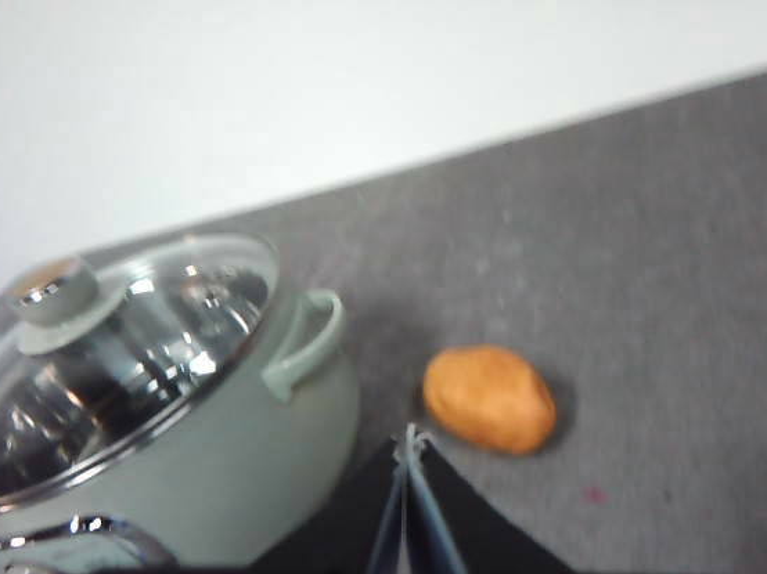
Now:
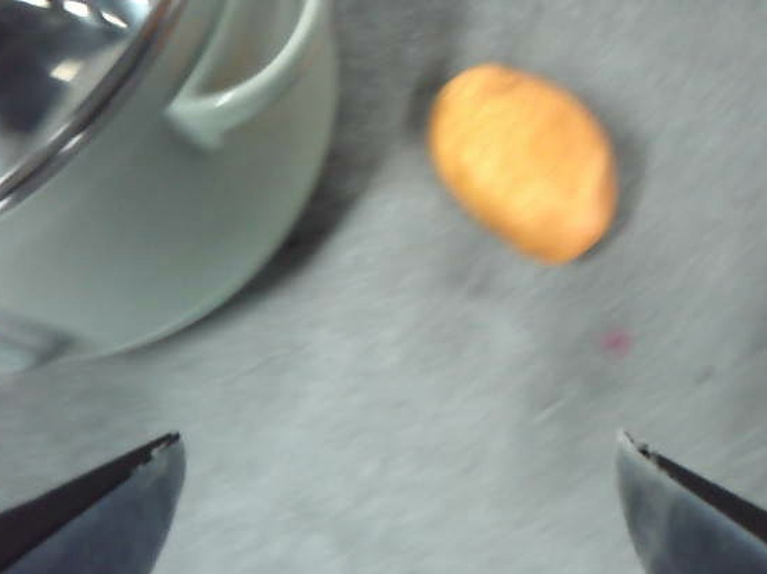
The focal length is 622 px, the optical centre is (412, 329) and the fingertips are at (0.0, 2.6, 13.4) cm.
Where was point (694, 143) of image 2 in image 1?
[601, 371]
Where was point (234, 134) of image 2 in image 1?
[299, 392]
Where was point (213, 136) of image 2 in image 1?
[285, 389]
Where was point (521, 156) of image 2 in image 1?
[478, 379]
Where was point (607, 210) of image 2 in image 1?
[549, 407]
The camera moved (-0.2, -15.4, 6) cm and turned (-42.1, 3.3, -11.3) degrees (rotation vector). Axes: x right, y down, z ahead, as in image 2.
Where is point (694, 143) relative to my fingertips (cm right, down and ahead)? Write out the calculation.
In image 1: (601, 371)
Lens distortion: small
Corrected for the turn = (601, 371) rotated by (42.1, -3.3, 11.3) degrees = (640, -105)
Shift in y = -105 - 143 = -248 px
Pixels from centre = -105 - 329 = -434 px
Depth = (focal length · move down - pixels from centre · move ahead) / shift = (622 · (-15.4) - (-434) · 6) / (-248) = (-9578.8 - (-2604)) / (-248) = -6974.8 / (-248) = 28.1 cm
Right of the camera = (x - centre x) · depth / focal length = (694 - 412) · 28.1 / 622 = 12.7 cm
Down from the camera = (y - centre y) · depth / focal length = (143 - 329) · 28.1 / 622 = -8.4 cm
Offset = (right, down, depth) - fingertips = (12.7, -8.4, 28.1) - (0.0, 2.6, 13.4) = (12.7, -11.0, 14.7) cm
Would closing now pinch that exact spot? no
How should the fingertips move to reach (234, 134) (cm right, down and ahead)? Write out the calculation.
In image 1: (299, 392)
Lens distortion: small
Corrected for the turn = (299, 392) rotated by (42.1, -3.3, 11.3) degrees = (269, -167)
Shift in y = -167 - 134 = -301 px
Pixels from centre = -167 - 329 = -496 px
Depth = (focal length · move down - pixels from centre · move ahead) / shift = (622 · (-15.4) - (-496) · 6) / (-301) = (-9578.8 - (-2976)) / (-301) = -6602.8 / (-301) = 21.9 cm
Right of the camera = (x - centre x) · depth / focal length = (234 - 412) · 21.9 / 622 = -6.3 cm
Down from the camera = (y - centre y) · depth / focal length = (134 - 329) · 21.9 / 622 = -6.9 cm
Offset = (right, down, depth) - fingertips = (-6.3, -6.9, 21.9) - (0.0, 2.6, 13.4) = (-6.3, -9.5, 8.5) cm
Would closing now pinch that exact spot? no
